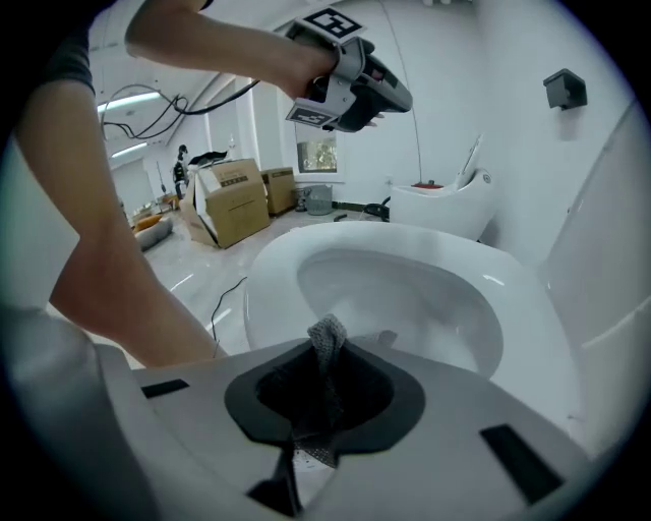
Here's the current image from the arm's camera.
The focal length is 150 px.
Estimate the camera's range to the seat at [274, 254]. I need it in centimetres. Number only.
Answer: 20.8
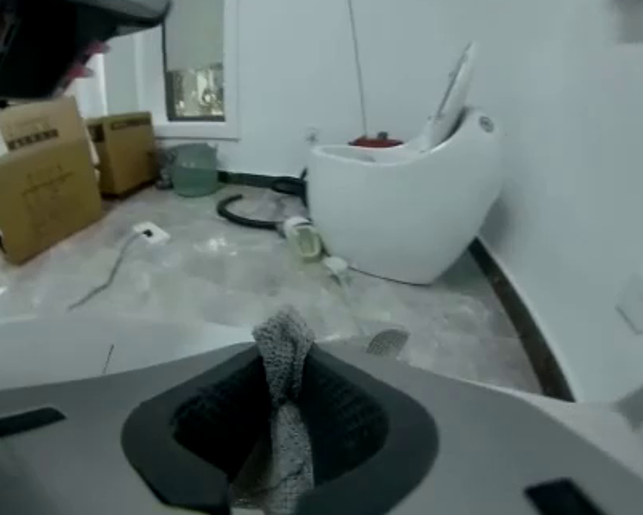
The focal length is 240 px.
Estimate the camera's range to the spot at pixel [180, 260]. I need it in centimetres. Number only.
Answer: 87.8
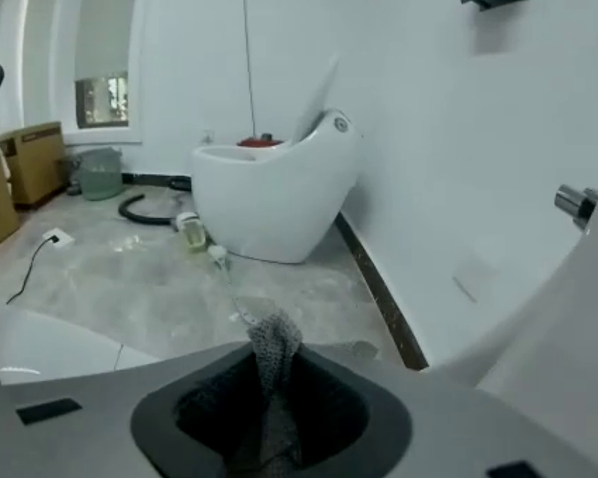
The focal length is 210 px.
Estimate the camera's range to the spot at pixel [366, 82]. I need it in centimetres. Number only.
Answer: 106.7
